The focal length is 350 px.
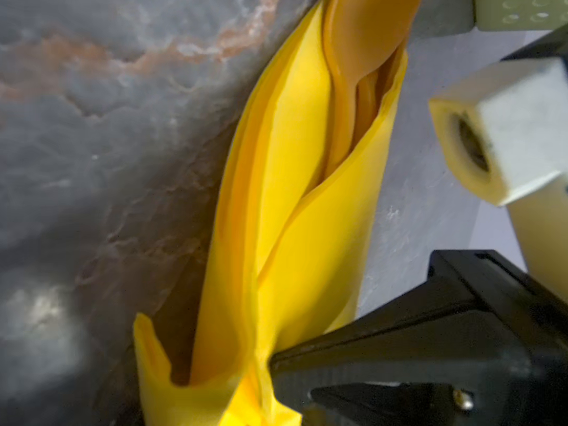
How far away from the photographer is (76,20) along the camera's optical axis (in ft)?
0.193

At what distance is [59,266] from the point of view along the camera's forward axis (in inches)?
2.51

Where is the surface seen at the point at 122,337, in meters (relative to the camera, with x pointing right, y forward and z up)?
(-0.040, 0.080, -0.029)

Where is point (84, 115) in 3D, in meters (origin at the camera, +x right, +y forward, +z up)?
(-0.039, 0.063, 0.018)

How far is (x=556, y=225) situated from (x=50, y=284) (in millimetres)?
138

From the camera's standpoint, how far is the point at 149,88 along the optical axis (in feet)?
0.244

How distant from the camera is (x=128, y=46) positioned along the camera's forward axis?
0.068 meters

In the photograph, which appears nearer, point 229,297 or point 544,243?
point 229,297

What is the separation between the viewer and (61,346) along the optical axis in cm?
6.7

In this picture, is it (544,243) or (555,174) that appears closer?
(555,174)

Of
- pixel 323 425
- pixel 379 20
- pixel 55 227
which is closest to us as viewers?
pixel 55 227

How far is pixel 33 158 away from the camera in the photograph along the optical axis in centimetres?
5.6

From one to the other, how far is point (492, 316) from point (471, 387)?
0.079 feet

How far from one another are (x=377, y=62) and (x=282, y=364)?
11.2 cm

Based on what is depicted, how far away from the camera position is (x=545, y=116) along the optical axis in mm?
101

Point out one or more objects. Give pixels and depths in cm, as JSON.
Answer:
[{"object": "spoon", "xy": [375, 1], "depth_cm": 13.0}, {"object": "napkin", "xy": [304, 246], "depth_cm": 13.6}]

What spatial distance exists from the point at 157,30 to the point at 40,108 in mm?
30

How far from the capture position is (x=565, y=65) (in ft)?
0.325
